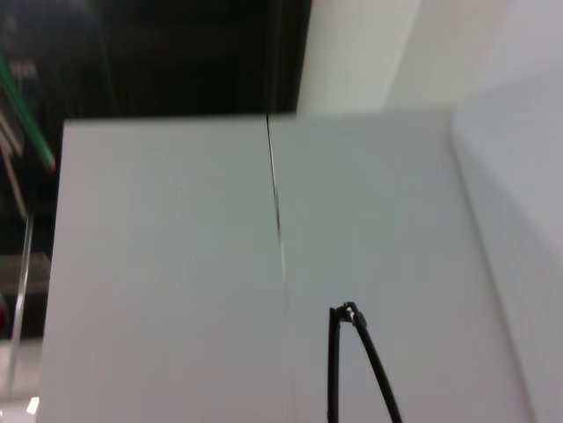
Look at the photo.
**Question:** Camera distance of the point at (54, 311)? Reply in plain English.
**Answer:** Its depth is about 754 millimetres.

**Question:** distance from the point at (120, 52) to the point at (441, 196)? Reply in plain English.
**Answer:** Somewhere around 2367 millimetres.

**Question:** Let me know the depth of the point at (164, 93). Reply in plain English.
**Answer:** Roughly 3069 millimetres.

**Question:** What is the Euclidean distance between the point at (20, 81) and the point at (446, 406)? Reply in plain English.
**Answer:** It comes to 2798 millimetres.

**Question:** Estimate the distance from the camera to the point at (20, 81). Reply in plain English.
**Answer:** 2817 millimetres, roughly.

